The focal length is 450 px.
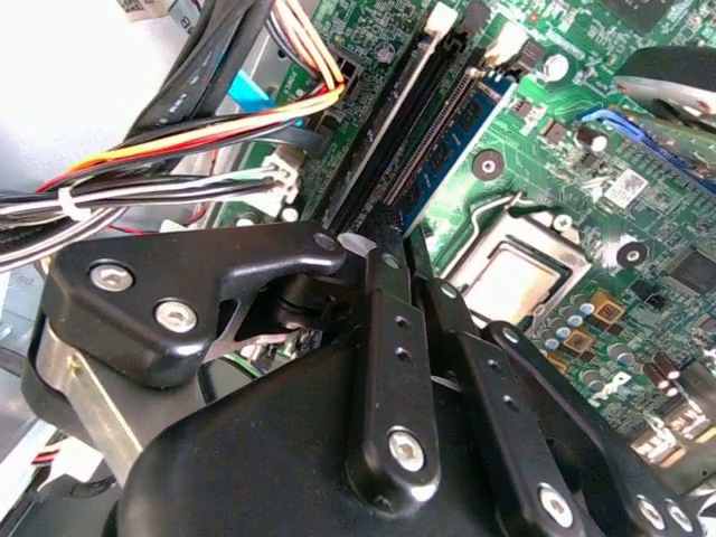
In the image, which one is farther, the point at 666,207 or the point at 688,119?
the point at 666,207

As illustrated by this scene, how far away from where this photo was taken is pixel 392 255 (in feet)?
0.443

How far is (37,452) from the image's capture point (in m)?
0.129

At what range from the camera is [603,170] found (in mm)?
167

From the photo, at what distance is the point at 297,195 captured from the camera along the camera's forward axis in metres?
0.167

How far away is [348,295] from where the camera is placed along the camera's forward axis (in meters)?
0.116

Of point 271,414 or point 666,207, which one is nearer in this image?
point 271,414

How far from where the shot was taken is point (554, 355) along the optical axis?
208 mm

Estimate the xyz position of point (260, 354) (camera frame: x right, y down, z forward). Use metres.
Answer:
(-0.042, 0.039, 0.195)

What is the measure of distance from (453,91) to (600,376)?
0.514 ft

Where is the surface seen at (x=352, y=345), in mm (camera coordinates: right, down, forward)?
(-1, 17, 94)

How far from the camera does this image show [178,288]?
79mm

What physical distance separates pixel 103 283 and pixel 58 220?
7.2 centimetres

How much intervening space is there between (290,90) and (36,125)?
4.32 inches

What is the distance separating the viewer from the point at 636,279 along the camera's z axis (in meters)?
0.190

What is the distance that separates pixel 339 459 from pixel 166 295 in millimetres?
40

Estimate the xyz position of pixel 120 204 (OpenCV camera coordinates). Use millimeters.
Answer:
(-65, -17, 120)

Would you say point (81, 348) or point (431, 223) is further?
point (431, 223)

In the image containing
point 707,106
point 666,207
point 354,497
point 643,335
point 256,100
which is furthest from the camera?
point 643,335

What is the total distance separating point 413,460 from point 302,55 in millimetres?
100

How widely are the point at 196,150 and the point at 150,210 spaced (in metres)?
0.092

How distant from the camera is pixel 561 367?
20.6cm

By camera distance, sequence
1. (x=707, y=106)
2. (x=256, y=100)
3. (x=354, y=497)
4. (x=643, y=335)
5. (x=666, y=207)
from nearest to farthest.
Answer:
(x=354, y=497) → (x=707, y=106) → (x=256, y=100) → (x=666, y=207) → (x=643, y=335)
